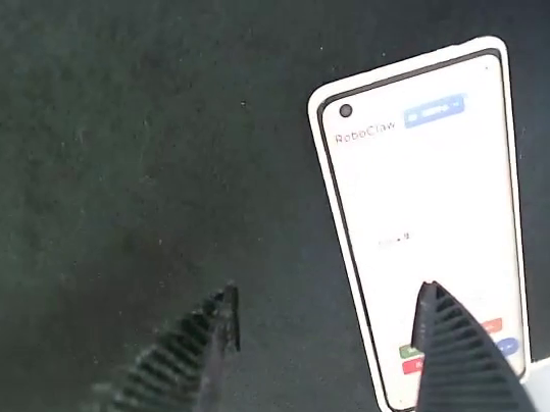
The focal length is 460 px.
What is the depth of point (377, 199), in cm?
18.2
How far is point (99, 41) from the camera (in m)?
0.157
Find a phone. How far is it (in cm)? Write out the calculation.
Location: (429, 219)
Edge pixels: (339, 242), (521, 230)
Apparent span = √((521 − 339)² + (242 − 230)²) = 182 px
Real span ≈ 7.5 cm
Distance = focal length × real span / apparent span = 460 × 7.5 / 182 = 19.0 cm
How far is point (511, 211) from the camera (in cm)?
18.8
